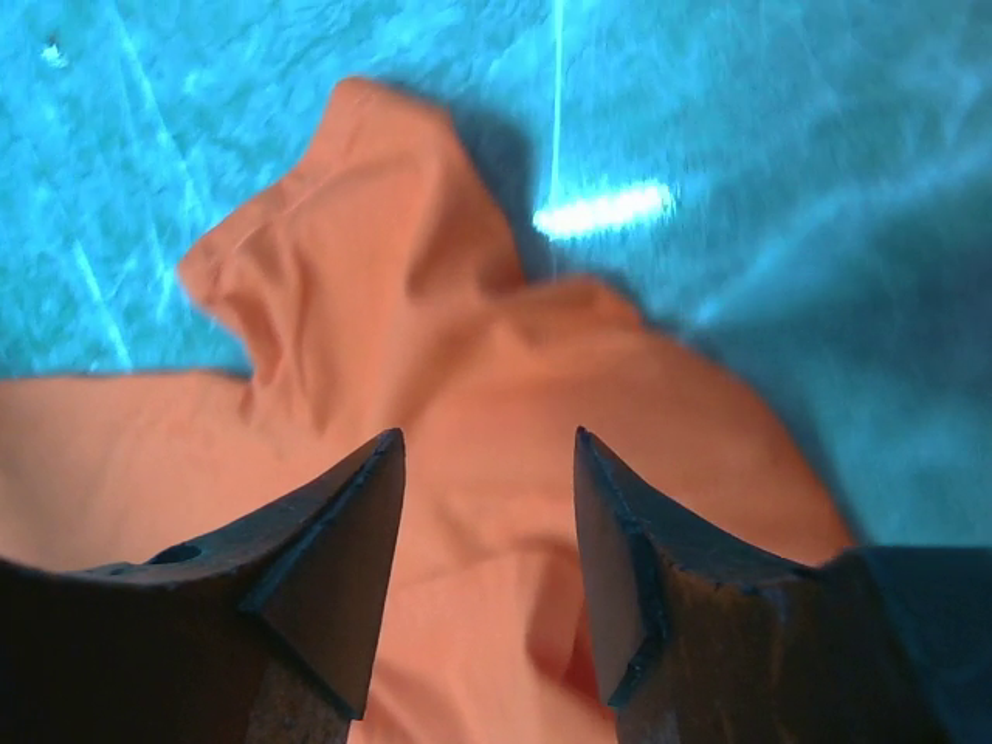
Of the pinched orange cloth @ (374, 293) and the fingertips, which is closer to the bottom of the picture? the fingertips
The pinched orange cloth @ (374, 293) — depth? approximately 20.0 centimetres
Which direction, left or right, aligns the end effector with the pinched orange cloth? left
